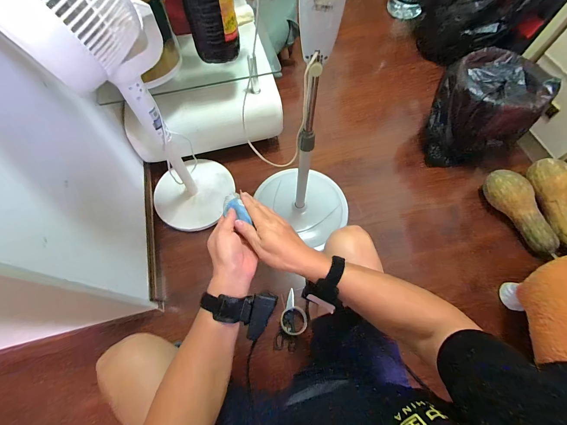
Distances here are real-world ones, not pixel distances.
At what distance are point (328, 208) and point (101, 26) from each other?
0.851 meters

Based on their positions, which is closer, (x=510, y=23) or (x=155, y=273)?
(x=155, y=273)

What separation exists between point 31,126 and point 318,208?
86.6 cm

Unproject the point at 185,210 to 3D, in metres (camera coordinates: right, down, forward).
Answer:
(-0.383, -0.008, 1.015)

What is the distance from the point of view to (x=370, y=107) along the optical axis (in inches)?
77.77

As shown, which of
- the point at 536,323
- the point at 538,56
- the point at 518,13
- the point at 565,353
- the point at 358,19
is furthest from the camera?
the point at 358,19

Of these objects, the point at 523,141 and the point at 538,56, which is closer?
the point at 538,56

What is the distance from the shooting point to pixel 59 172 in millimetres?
606

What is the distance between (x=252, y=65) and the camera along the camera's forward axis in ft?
3.098

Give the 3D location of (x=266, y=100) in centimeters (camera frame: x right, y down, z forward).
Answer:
(-6.7, -44.3, 102.5)

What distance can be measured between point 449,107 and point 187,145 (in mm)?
995

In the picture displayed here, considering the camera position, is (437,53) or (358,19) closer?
(437,53)

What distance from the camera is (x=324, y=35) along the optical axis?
1.474 ft

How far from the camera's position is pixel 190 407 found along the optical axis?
312 mm

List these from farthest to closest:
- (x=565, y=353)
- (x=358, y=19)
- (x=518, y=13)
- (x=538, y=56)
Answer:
(x=358, y=19)
(x=518, y=13)
(x=538, y=56)
(x=565, y=353)

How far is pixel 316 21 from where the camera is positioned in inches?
16.87

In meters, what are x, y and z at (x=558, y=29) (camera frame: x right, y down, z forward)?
(0.977, -0.651, 0.923)

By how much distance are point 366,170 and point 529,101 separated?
1358mm

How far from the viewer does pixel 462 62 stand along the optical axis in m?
0.976

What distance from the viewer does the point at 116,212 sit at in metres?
0.792

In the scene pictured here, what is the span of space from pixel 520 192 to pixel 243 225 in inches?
42.77

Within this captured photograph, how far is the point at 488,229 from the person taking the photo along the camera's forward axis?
44.02 inches

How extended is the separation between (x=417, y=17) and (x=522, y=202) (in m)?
1.254
